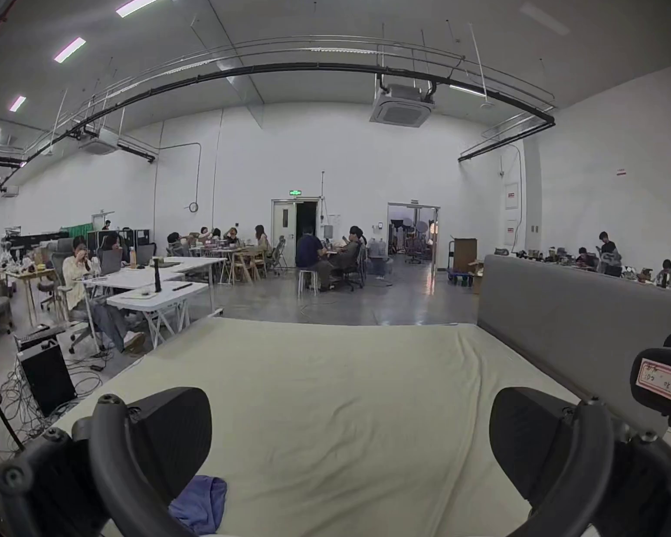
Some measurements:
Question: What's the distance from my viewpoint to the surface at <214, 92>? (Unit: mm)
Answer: approx. 5339 mm

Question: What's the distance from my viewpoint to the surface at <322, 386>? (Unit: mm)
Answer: approx. 923 mm

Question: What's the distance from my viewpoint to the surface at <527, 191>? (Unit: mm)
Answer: approx. 5692 mm

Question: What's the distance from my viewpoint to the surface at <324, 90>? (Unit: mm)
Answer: approx. 5760 mm

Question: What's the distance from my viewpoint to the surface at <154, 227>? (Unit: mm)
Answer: approx. 6911 mm

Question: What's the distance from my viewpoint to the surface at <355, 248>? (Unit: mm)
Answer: approx. 4563 mm

